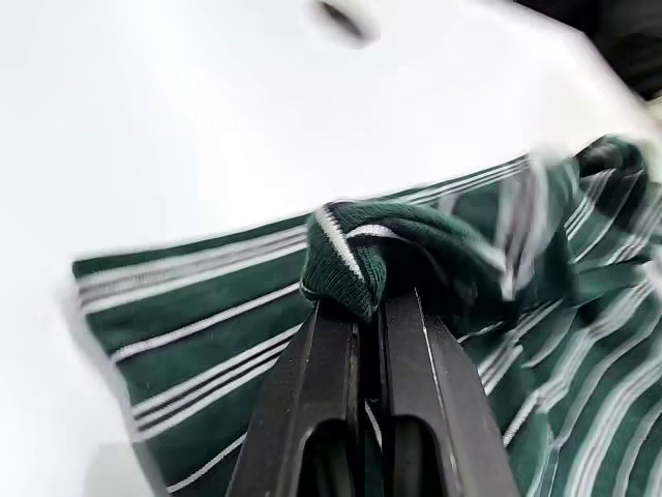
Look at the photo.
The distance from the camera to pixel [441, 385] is 57 mm.
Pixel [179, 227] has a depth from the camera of 123 mm.
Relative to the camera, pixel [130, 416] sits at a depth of 94 mm.
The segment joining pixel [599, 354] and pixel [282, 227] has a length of 182 mm.
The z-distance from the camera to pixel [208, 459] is 91 mm.
